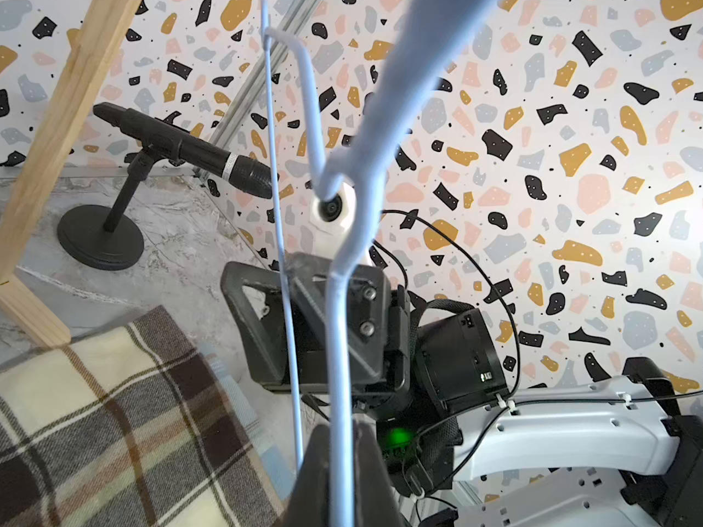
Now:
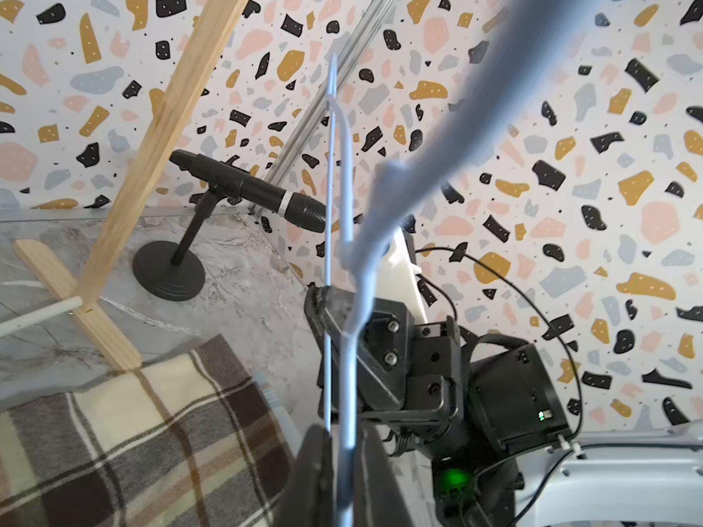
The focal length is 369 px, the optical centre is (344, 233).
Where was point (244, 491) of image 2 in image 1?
[189, 463]
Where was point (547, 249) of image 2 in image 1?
[492, 217]
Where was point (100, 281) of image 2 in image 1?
[16, 250]
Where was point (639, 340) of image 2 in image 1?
[568, 302]
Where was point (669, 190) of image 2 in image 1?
[603, 162]
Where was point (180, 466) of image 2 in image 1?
[117, 444]
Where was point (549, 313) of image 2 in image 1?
[491, 278]
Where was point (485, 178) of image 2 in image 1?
[436, 145]
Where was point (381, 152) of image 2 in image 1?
[334, 114]
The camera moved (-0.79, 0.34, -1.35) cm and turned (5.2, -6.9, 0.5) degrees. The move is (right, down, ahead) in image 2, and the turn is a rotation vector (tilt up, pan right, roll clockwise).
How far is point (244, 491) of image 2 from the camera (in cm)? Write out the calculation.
In image 1: (189, 463)
Lens distortion: small, but non-square pixels can throw off triangulation
Depth by eye ≈ 40.9 cm
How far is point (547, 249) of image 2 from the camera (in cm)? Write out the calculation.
In image 1: (492, 217)
Lens distortion: small
With the camera's turn undone = (492, 217) rotated by (-5.2, 6.9, -0.5) degrees = (546, 249)
Disparity in x = 546 − 547 = -1 px, too small to triangulate
Depth by eye ≈ 65.4 cm
